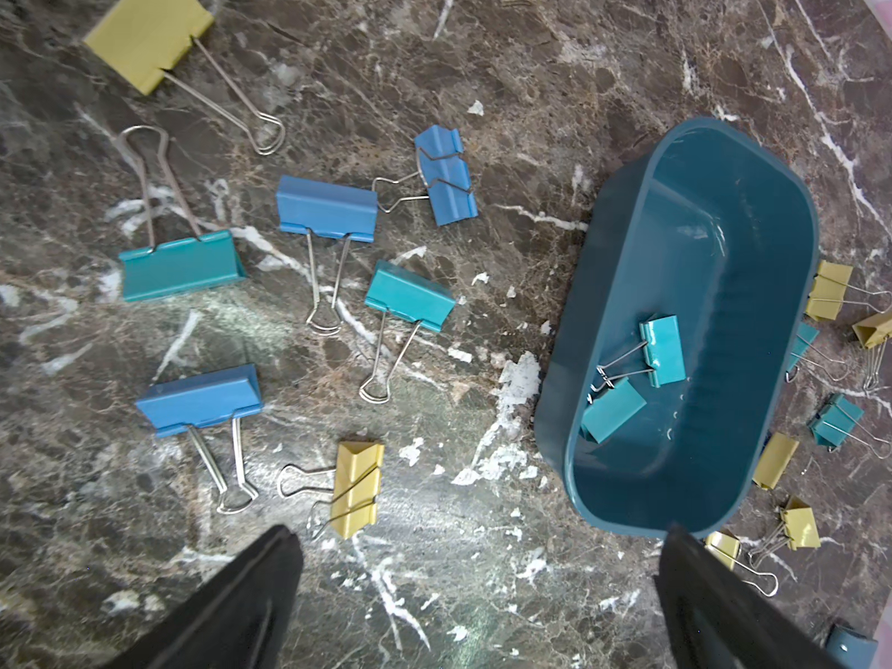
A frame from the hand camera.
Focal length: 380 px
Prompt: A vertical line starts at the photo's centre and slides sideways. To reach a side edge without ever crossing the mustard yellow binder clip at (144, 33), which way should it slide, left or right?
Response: Right

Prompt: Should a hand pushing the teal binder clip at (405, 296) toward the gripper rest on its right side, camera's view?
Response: No

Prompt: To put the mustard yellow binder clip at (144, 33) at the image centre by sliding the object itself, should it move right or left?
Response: Right

